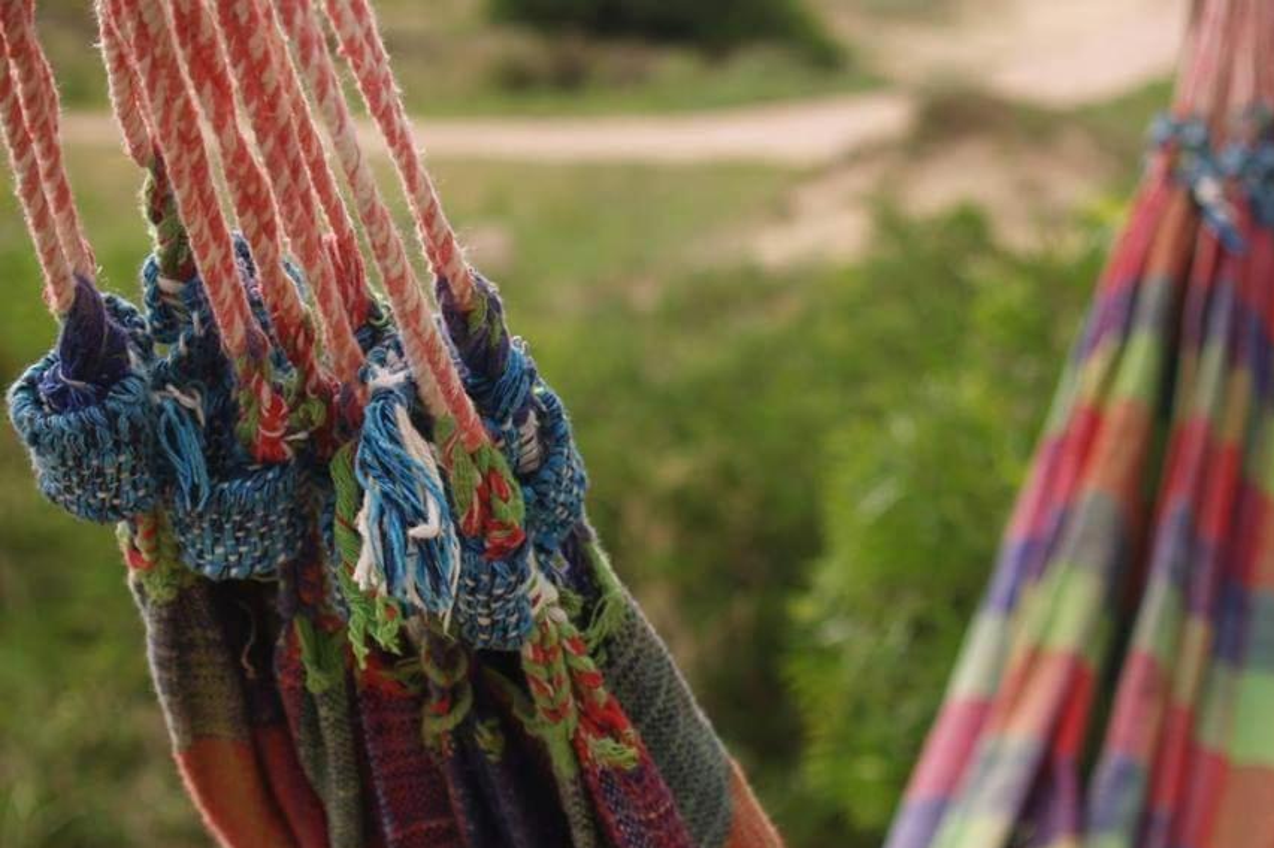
depth of the woven tassel at pixel x=402, y=512 (meters) ... 0.835
Distance (the woven tassel at pixel x=402, y=512, the spot at pixel x=415, y=677) (meters) ... 0.084
the spot at pixel x=424, y=824 camera range (meters) ... 0.911
the spot at pixel x=415, y=677 z-depth (meters) ... 0.898
viewer distance to the spot at pixel x=366, y=775 (meters) ... 0.925
3D distance between the spot at pixel x=424, y=824 and the spot at pixel x=475, y=572 (meters) ... 0.110
